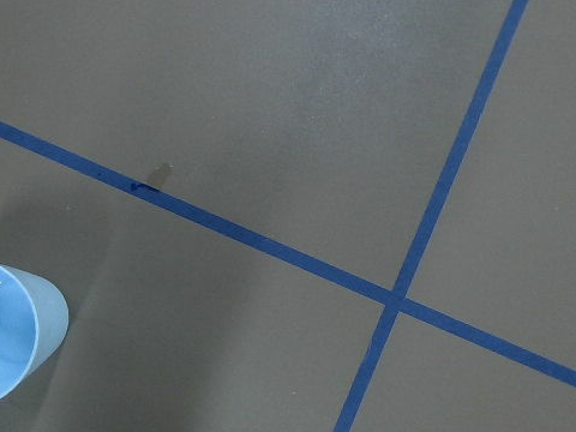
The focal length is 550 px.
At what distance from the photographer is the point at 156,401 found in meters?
0.36

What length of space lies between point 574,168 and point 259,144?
21.8 centimetres

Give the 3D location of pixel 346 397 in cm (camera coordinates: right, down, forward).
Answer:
(3.8, 12.0, 36.6)

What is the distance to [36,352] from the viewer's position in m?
0.28

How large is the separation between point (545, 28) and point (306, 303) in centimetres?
25.6

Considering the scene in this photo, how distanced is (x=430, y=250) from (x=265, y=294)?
115mm

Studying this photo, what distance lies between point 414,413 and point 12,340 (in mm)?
269

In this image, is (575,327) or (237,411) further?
(575,327)

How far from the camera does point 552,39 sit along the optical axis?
40.1 cm

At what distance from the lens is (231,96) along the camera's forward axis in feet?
1.24

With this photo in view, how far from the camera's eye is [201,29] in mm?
380

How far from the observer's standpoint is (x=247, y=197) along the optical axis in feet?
1.22

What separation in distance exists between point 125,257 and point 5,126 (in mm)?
119

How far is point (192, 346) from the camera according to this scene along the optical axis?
36.1cm

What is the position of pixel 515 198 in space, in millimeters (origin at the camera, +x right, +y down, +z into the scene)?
(155, -12, 388)

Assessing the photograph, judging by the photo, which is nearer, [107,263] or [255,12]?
[107,263]

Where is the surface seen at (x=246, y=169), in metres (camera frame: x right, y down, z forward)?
(-0.028, -0.031, 0.374)

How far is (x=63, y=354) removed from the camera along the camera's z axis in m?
0.35

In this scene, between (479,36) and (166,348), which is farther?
(479,36)

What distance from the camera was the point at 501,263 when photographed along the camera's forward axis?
383 millimetres

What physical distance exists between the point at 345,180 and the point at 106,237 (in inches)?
6.48
